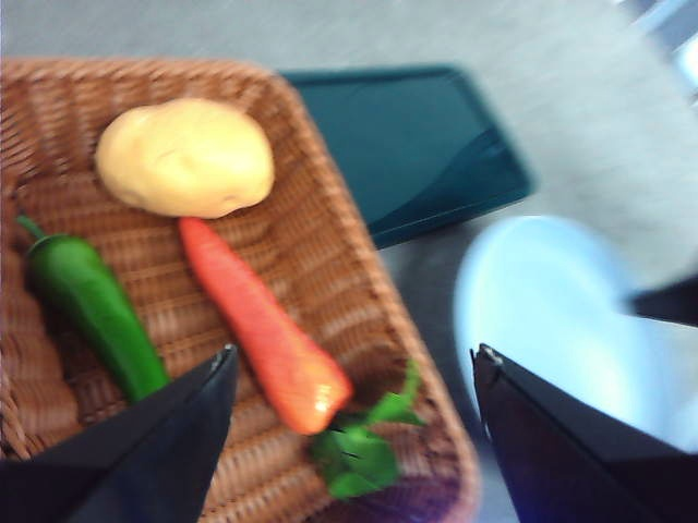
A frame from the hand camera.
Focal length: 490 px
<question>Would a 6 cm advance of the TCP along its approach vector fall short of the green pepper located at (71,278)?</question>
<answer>Yes.</answer>
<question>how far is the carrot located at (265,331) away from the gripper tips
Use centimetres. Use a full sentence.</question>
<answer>The distance separating the carrot located at (265,331) from the fingertips is 13.9 cm.</answer>
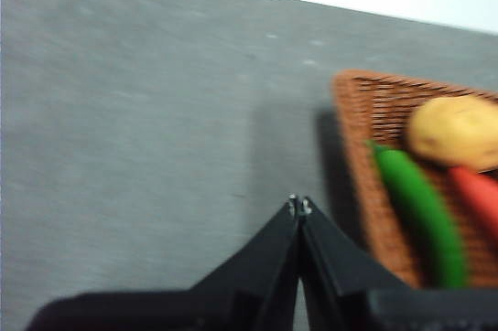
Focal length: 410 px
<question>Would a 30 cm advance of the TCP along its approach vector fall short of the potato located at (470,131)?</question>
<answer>No.</answer>
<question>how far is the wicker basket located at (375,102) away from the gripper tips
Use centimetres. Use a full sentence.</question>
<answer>The distance separating the wicker basket located at (375,102) from the fingertips is 26.6 cm.</answer>
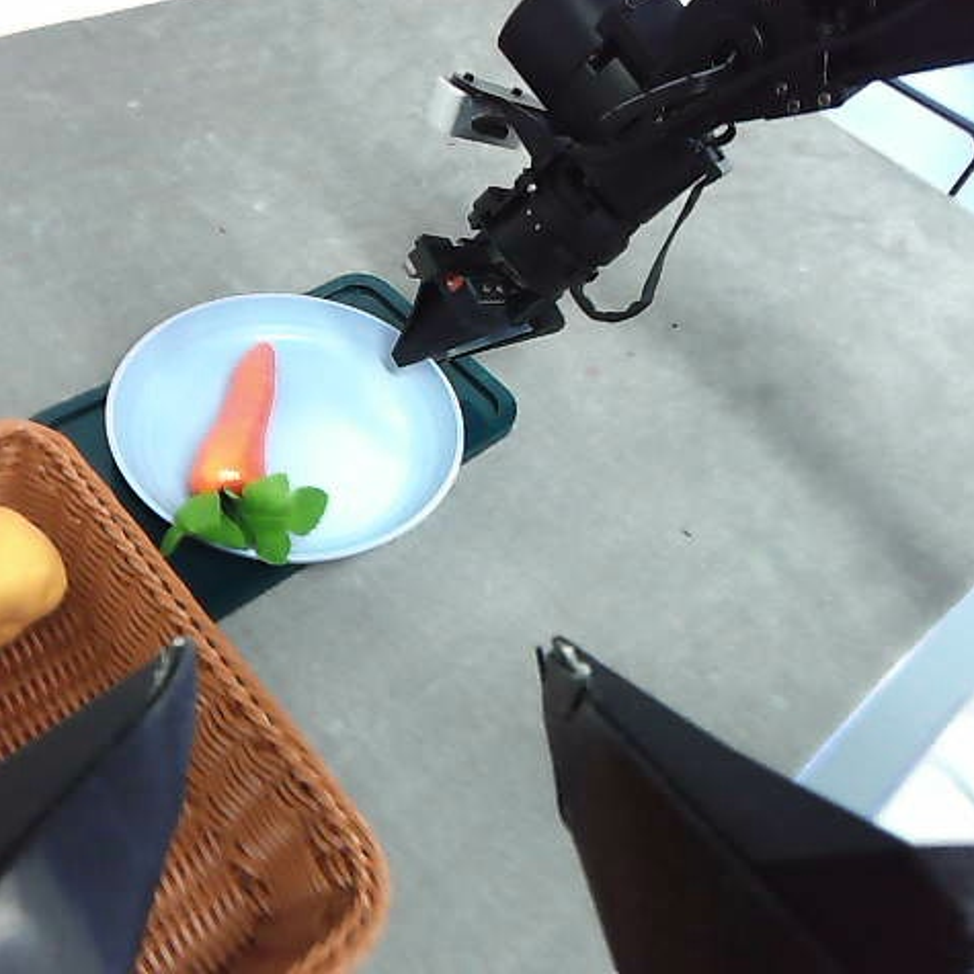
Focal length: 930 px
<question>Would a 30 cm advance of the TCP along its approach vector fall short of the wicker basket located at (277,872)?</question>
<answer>No.</answer>
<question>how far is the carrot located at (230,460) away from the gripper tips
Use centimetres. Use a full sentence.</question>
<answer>The distance separating the carrot located at (230,460) from the fingertips is 36.2 cm.</answer>
